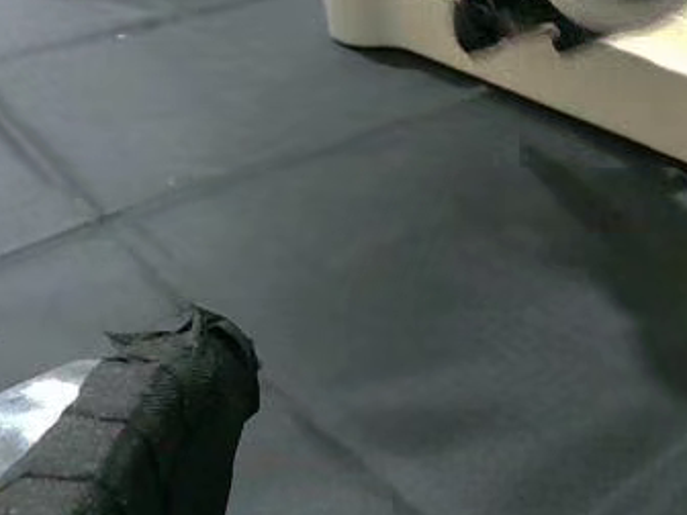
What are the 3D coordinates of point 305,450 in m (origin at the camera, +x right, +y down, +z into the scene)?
(-0.009, 0.049, 0.214)

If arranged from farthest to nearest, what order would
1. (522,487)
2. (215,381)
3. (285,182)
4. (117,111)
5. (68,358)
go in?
(117,111) → (285,182) → (68,358) → (522,487) → (215,381)

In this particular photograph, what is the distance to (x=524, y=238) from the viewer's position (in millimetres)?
281

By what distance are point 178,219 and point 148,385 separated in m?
0.235

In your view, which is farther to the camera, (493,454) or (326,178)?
(326,178)

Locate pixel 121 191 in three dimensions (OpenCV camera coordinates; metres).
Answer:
(-0.084, -0.025, 0.334)

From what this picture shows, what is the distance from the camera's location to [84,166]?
0.354 meters

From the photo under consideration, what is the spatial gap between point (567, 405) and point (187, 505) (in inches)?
5.98

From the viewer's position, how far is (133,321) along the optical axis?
0.873ft

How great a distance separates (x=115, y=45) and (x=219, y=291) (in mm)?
244

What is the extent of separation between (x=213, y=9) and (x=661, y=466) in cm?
40.0

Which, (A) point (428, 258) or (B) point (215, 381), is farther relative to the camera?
(A) point (428, 258)

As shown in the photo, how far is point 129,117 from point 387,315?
19.0 centimetres

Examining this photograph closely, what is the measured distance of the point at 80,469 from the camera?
7.2 cm

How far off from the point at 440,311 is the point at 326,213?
71 millimetres

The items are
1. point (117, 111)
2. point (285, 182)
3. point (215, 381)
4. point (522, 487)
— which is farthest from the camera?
point (117, 111)

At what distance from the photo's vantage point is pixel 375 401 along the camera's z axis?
22.5cm

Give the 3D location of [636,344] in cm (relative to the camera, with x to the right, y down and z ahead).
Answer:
(8.4, 2.5, 23.1)

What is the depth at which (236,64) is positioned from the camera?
43.4cm

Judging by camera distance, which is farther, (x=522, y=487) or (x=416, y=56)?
(x=416, y=56)

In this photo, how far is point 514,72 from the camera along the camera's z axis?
0.365 m

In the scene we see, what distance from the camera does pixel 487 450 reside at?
8.11 inches

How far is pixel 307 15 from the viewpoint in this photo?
0.486 meters
